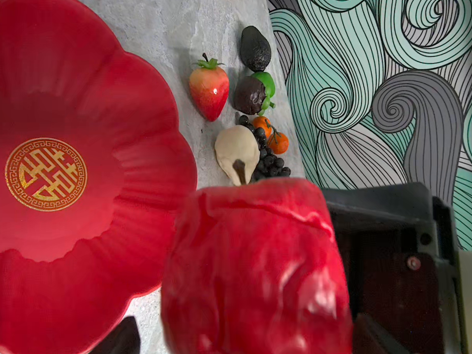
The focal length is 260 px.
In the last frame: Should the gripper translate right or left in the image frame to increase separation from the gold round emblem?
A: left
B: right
B: right
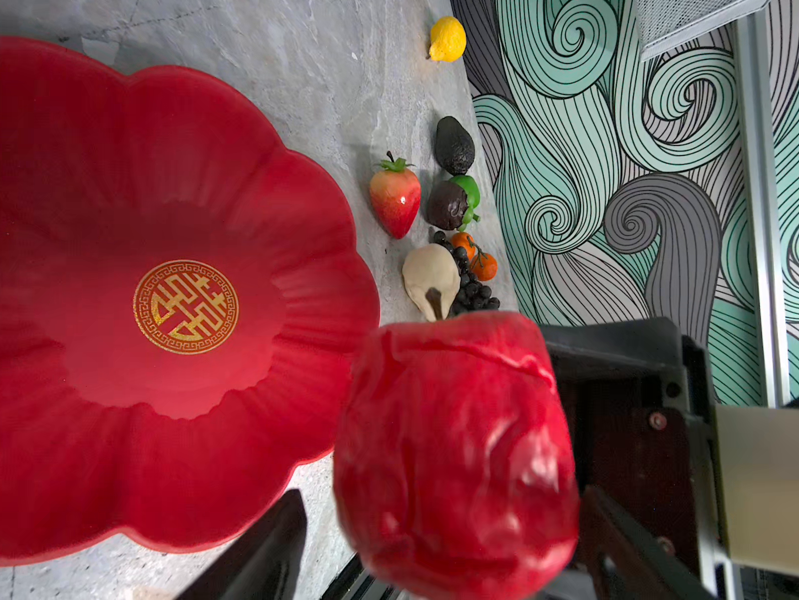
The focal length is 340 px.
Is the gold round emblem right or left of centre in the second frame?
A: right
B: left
B: left
